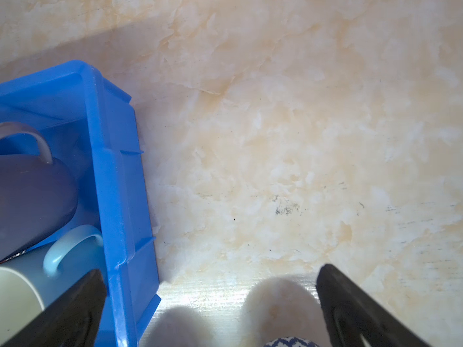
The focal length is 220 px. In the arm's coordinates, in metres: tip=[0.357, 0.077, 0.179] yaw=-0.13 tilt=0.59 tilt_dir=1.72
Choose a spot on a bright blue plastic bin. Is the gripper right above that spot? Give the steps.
Bright blue plastic bin: at (63, 100)
Going straight down, the gripper lands at: (235, 213)
Offset right in the image ≈ -0.172 m
Offset up in the image ≈ 0.116 m
Image right, in the arm's axes = (cos(yaw), sin(yaw)) = (cos(-0.13), sin(-0.13)) = (0.992, -0.130)
Image up, in the arm's axes = (-sin(yaw), cos(yaw)) = (0.130, 0.992)
Move = offset right × image right + offset up × image up = -0.172 × (0.992, -0.130) + 0.116 × (0.130, 0.992) = (-0.156, 0.137) m
Goal = tip + move = (0.357, 0.077) + (-0.156, 0.137) = (0.201, 0.214) m
Distance to move = √((-0.156)² + 0.137²) = 0.208 m
Lined up (within 0.02 m)? 0.208 ≥ 0.02, so no
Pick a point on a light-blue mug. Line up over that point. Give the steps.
Light-blue mug: at (13, 289)
Going straight down, the gripper lands at: (235, 213)
Offset right in the image ≈ -0.201 m
Offset up in the image ≈ -0.058 m
Image right, in the arm's axes = (cos(yaw), sin(yaw)) = (cos(-0.13), sin(-0.13)) = (0.992, -0.130)
Image up, in the arm's axes = (-sin(yaw), cos(yaw)) = (0.130, 0.992)
Move = offset right × image right + offset up × image up = -0.201 × (0.992, -0.130) + (-0.058) × (0.130, 0.992) = (-0.207, -0.031) m
Goal = tip + move = (0.357, 0.077) + (-0.207, -0.031) = (0.150, 0.046) m
Distance to move = √((-0.207)² + (-0.031)²) = 0.209 m
Lined up before moving (within 0.02 m)? 0.209 ≥ 0.02, so no
